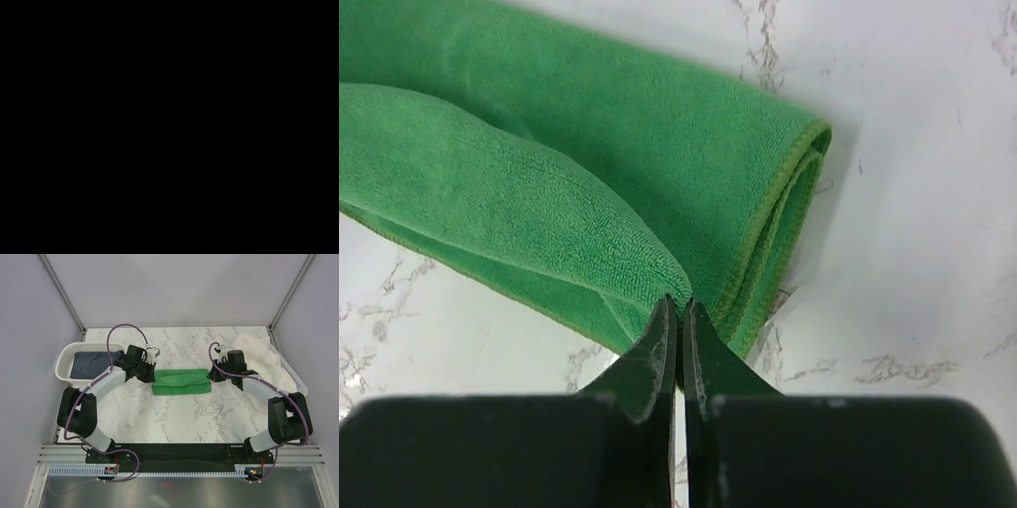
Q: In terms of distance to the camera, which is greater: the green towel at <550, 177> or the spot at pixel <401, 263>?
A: the spot at pixel <401, 263>
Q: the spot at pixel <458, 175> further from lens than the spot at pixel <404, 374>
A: no
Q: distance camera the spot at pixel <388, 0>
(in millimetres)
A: roughly 249 millimeters
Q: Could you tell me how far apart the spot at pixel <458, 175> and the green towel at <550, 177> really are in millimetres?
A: roughly 48 millimeters
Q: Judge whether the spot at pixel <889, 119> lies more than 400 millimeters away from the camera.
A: no
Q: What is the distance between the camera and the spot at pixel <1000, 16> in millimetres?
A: roughly 177 millimeters
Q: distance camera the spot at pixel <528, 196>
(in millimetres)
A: roughly 184 millimeters
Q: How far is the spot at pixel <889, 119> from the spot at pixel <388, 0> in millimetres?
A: roughly 266 millimeters
